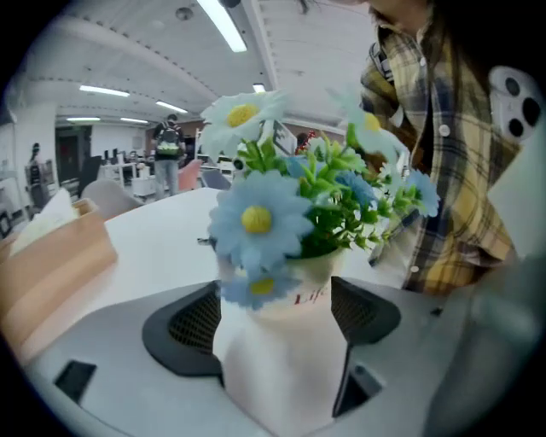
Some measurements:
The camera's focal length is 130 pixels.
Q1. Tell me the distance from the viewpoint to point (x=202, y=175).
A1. roughly 72.2cm

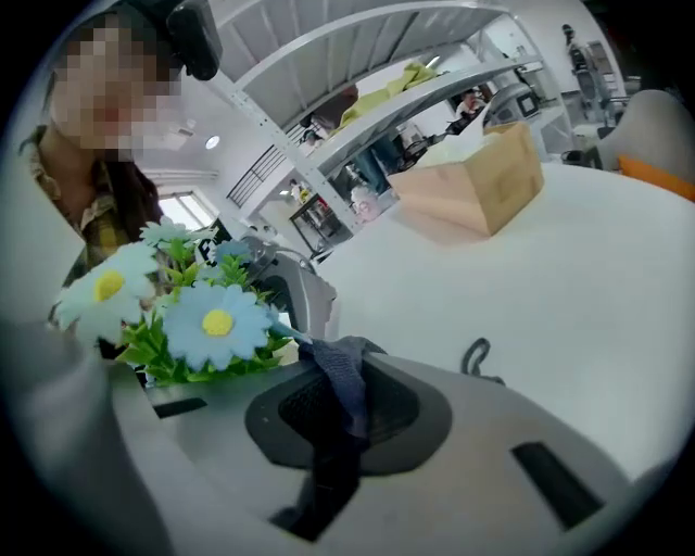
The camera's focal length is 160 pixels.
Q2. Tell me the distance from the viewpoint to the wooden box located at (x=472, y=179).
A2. roughly 11.1cm

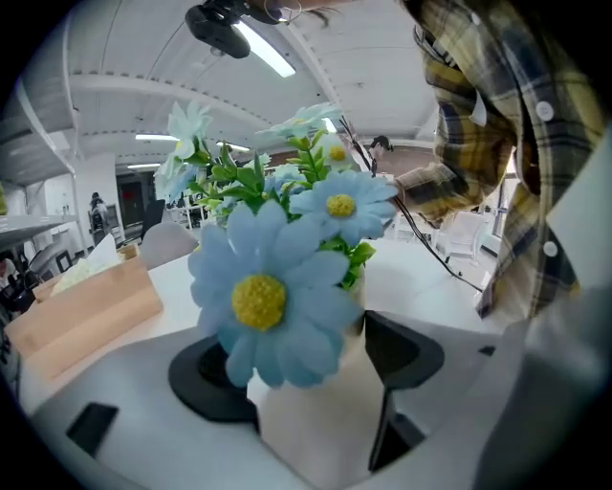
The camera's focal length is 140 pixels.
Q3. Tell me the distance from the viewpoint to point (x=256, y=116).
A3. roughly 269.6cm

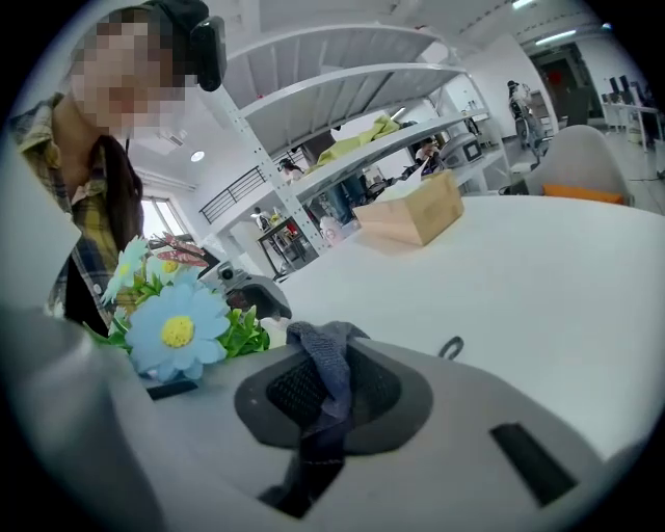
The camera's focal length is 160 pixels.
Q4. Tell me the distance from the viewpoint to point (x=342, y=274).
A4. roughly 30.8cm

